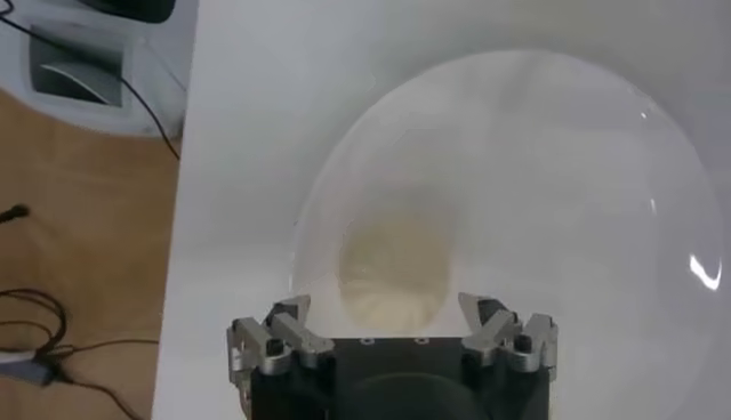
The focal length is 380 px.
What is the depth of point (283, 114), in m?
0.262
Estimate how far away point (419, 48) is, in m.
0.266
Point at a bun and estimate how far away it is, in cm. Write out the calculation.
Location: (391, 268)
Edge pixels: (388, 328), (400, 214)
Span in the image = √((400 - 388)² + (328 - 214)²) = 115 px
Physical span ≈ 8.3 cm
Distance = focal length × physical span / span in the image = 380 × 8.3 / 115 = 27.4 cm
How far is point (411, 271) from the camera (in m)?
0.270
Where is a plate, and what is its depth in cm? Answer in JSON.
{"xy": [570, 171], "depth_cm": 27.6}
